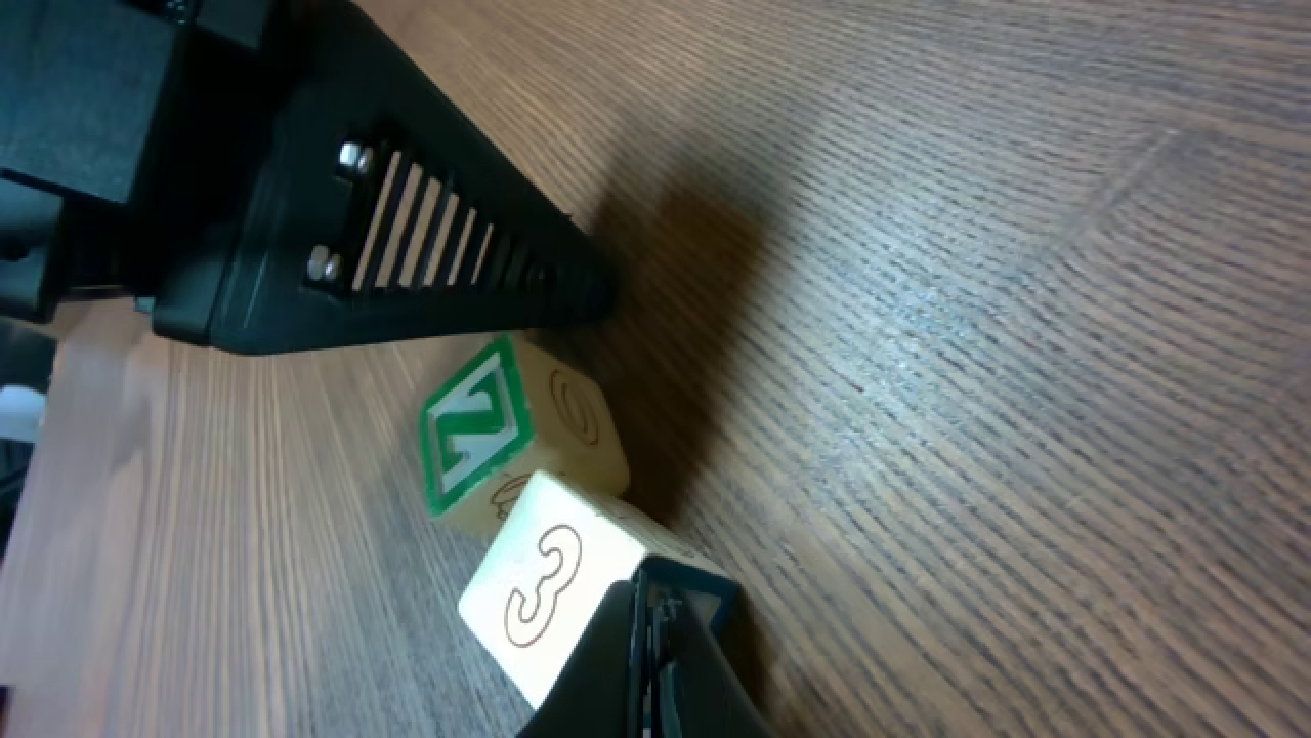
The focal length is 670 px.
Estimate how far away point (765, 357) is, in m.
0.131
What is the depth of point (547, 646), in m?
0.098
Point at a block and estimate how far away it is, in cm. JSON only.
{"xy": [517, 421], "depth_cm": 12.3}
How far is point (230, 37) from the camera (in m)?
0.098
